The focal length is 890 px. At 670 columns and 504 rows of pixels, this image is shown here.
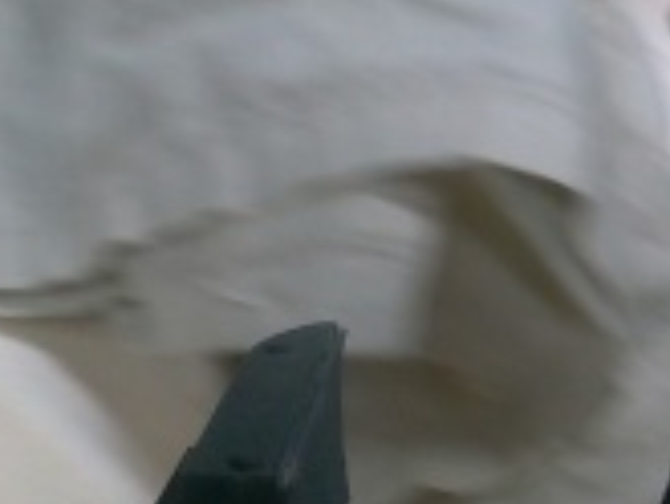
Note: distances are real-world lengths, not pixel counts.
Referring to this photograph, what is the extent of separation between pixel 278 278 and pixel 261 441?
0.338 feet

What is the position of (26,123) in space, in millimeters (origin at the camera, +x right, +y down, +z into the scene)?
(-87, -36, 268)

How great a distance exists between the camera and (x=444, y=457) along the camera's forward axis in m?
0.22

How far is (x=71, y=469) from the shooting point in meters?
0.21

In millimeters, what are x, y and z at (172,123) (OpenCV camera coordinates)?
(-32, -26, 188)

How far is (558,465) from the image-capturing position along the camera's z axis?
237 mm

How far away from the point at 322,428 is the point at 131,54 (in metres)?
0.13

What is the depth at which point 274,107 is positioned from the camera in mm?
176

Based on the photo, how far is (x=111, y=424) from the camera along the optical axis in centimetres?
22.3

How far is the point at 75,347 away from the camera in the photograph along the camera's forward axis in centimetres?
23.4

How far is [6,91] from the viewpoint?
0.902ft

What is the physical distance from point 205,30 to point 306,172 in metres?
0.04

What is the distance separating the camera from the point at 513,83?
16.5 centimetres

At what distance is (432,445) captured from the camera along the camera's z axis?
0.22 meters

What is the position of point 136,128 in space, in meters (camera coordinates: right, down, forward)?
(-0.041, -0.025, 0.192)
